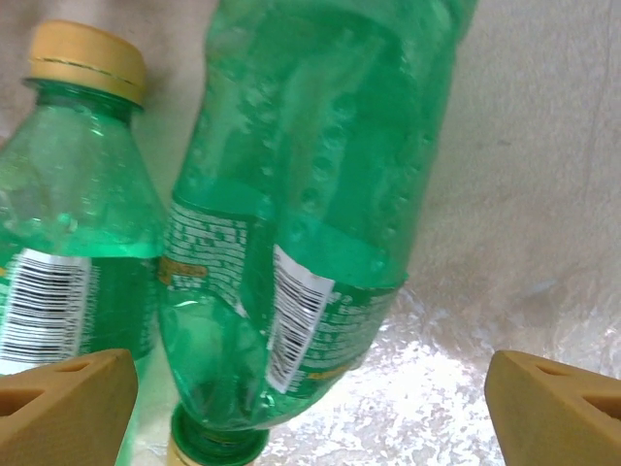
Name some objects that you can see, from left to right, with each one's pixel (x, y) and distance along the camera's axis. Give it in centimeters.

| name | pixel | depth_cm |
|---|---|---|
| green plastic bottle | [81, 215] | 10.1 |
| green plastic bottle | [299, 191] | 7.9 |

